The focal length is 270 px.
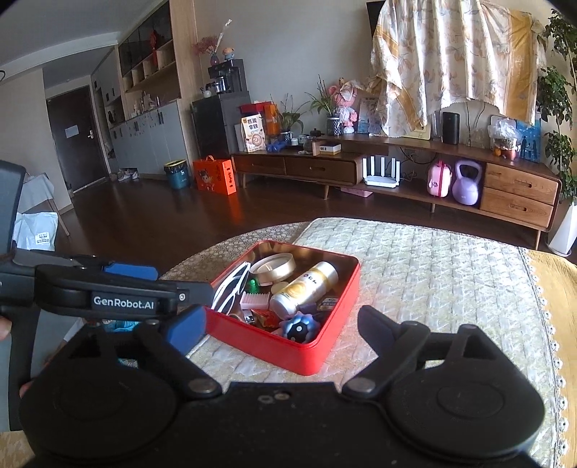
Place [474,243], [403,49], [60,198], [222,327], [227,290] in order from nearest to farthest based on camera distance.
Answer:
[222,327] < [227,290] < [474,243] < [403,49] < [60,198]

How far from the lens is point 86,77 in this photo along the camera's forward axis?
11.126ft

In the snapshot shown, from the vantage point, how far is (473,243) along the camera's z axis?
18.63 inches

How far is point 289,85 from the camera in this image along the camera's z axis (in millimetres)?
1943

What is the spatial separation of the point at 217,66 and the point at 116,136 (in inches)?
107.25

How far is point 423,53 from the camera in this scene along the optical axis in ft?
3.813

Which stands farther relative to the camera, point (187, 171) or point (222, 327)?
point (187, 171)

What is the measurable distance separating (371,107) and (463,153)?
0.739 m

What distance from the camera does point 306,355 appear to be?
27.3 cm

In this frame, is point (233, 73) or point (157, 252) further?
point (233, 73)

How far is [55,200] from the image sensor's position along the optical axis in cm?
286.3

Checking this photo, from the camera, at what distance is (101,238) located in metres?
1.991

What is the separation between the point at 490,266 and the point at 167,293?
20.95 inches

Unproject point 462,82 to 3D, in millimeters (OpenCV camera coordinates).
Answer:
(1068, -971, 1106)

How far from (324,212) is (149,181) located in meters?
2.699

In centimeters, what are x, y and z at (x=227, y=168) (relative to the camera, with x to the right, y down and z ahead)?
(-47.4, -66.2, 220.2)

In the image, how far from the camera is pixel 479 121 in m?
1.256

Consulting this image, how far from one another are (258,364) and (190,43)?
3097 mm

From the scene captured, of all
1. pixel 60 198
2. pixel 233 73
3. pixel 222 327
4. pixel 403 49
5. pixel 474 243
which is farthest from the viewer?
pixel 60 198

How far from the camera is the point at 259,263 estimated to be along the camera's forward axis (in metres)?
0.454

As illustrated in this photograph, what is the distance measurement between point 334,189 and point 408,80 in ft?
3.429

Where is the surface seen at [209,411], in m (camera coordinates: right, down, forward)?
(-0.015, 0.034, 0.047)
